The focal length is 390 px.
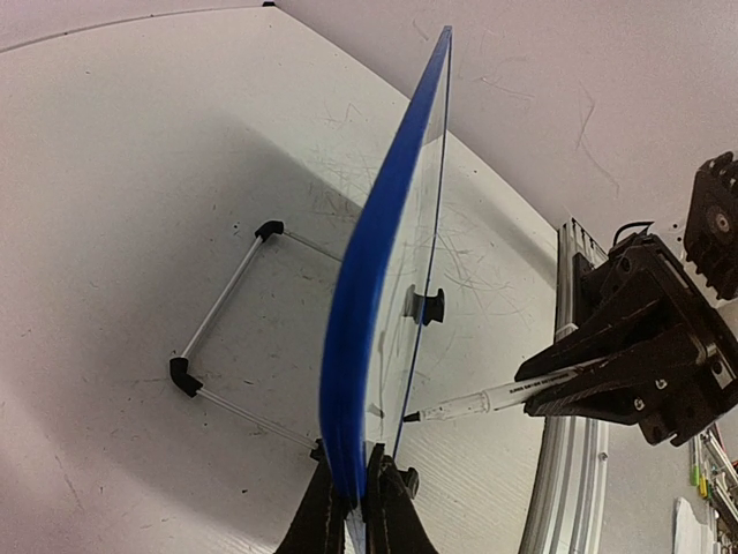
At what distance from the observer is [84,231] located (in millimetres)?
230

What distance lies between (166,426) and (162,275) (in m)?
0.104

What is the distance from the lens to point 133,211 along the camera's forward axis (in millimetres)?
261

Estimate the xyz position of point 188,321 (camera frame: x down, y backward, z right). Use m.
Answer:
(0.034, -0.239, -0.112)

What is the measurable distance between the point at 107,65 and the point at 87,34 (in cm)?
8.9

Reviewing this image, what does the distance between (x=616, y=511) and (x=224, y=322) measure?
1.509ft

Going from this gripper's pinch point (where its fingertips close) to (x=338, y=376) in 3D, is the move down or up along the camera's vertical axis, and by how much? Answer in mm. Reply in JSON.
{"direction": "up", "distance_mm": 38}

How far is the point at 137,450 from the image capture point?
0.178 meters

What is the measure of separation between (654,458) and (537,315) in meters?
0.309

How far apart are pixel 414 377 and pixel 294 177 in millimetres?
219

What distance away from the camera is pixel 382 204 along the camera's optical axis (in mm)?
60

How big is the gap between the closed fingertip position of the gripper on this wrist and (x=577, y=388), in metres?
0.100

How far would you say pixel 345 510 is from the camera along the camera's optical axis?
7.0cm

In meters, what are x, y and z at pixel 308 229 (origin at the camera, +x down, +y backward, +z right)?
(-0.036, -0.344, -0.045)

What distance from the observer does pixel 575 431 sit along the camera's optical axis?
355mm

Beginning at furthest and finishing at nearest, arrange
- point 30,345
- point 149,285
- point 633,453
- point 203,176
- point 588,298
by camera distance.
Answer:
point 588,298 → point 633,453 → point 203,176 → point 149,285 → point 30,345

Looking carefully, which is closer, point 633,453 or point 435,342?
point 435,342

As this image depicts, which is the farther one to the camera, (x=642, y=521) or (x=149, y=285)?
(x=642, y=521)

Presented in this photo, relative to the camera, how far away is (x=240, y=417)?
22.1 cm

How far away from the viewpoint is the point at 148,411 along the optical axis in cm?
19.3

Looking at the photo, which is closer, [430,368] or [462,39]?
[430,368]

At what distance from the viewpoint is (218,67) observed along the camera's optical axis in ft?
1.405

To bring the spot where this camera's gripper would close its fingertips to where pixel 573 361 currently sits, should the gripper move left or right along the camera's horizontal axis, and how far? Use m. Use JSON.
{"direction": "right", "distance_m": 0.095}

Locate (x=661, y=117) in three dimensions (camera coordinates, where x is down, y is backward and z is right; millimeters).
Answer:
(-265, -507, 525)

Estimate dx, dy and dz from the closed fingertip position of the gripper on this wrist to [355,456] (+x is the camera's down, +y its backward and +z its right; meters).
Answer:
(-0.021, 0.033, -0.001)

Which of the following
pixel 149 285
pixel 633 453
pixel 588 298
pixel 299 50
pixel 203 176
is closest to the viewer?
pixel 149 285

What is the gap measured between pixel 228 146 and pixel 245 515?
315 millimetres
